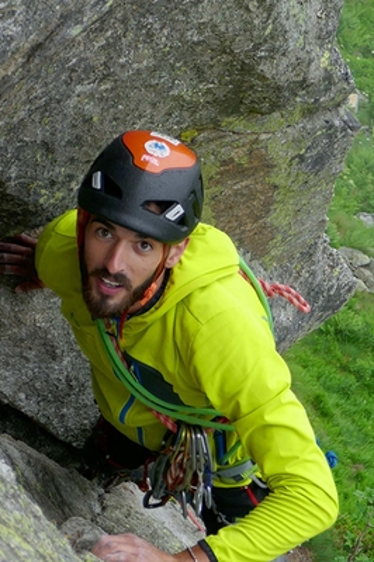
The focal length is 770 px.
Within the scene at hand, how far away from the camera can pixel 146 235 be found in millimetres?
3757

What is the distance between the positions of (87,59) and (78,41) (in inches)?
7.0

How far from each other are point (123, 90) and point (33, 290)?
164 centimetres

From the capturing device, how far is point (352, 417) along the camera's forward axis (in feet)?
34.5

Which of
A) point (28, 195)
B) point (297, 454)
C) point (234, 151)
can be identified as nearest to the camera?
point (297, 454)

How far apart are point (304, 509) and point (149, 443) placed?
1.48m

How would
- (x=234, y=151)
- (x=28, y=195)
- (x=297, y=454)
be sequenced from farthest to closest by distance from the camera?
(x=234, y=151)
(x=28, y=195)
(x=297, y=454)

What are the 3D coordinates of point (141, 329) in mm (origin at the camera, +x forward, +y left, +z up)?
(3997, 237, -250)

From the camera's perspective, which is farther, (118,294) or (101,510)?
(101,510)

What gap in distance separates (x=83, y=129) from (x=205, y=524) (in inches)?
104

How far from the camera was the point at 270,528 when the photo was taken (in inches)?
142

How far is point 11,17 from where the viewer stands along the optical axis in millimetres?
3513

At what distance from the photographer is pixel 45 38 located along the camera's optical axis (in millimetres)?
3820

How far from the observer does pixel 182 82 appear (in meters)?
5.11

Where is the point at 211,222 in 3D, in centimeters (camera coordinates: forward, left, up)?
(673, -21, 51)

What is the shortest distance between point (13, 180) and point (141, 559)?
233 centimetres

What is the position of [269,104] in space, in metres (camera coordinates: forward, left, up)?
(5.81, -0.62, 1.33)

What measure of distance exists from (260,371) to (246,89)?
267cm

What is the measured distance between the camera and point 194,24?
477cm

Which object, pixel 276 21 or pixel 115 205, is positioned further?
pixel 276 21

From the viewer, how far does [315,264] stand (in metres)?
8.11

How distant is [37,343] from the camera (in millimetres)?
5720

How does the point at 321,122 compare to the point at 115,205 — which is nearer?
the point at 115,205
